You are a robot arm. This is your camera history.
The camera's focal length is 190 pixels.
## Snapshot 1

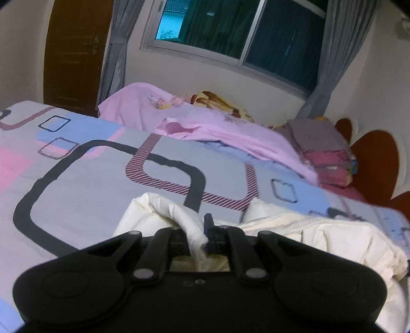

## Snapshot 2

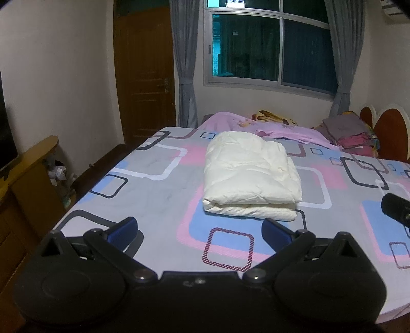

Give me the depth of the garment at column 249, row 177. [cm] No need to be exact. 44cm
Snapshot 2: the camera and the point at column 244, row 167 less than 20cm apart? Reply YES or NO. NO
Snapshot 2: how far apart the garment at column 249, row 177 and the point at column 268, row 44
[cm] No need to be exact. 205cm
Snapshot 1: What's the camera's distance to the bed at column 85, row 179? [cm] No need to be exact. 27cm
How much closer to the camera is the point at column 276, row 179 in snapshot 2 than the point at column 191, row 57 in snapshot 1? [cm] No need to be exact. 96cm
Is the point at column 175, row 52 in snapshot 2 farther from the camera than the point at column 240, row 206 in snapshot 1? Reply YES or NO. YES
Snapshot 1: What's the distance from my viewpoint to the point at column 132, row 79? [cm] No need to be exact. 150cm
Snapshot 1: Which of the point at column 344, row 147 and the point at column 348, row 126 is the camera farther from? the point at column 348, row 126
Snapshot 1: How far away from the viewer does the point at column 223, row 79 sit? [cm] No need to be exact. 151cm
